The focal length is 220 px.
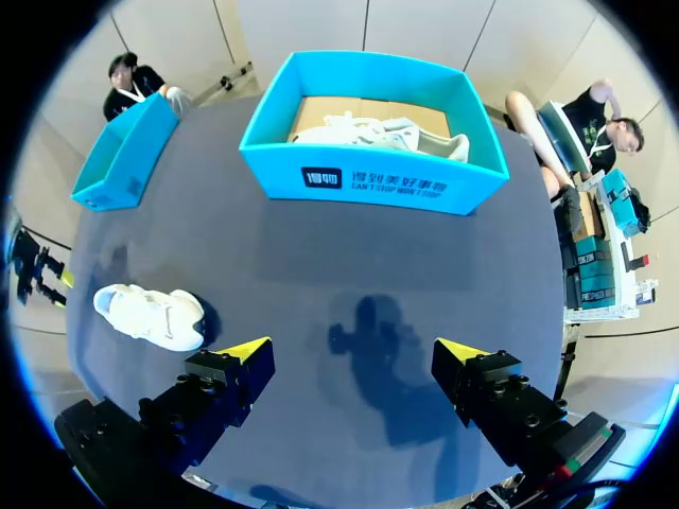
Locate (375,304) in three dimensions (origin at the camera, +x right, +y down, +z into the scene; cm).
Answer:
(3.2, 6.8, 34.0)

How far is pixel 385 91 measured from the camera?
40.6 cm

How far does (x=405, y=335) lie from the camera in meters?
0.331

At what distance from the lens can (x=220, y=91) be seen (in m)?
1.491

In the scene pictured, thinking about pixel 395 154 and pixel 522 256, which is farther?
pixel 522 256

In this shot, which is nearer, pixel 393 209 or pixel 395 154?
pixel 395 154

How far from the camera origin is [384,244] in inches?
14.23

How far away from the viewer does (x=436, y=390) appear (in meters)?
0.312

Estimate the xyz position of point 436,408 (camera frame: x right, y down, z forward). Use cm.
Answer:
(14.2, 25.4, 30.4)

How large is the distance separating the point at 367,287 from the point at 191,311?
0.919ft

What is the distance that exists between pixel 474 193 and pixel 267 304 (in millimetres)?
370

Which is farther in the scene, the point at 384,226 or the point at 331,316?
the point at 384,226

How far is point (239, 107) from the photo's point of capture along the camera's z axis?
1.404 feet

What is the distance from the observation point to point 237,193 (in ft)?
1.218

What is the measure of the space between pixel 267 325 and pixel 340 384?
0.147 meters

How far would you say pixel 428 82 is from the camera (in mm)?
358

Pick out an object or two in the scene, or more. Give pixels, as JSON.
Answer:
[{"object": "shoe", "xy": [151, 315]}]

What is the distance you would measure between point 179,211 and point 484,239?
0.620 m
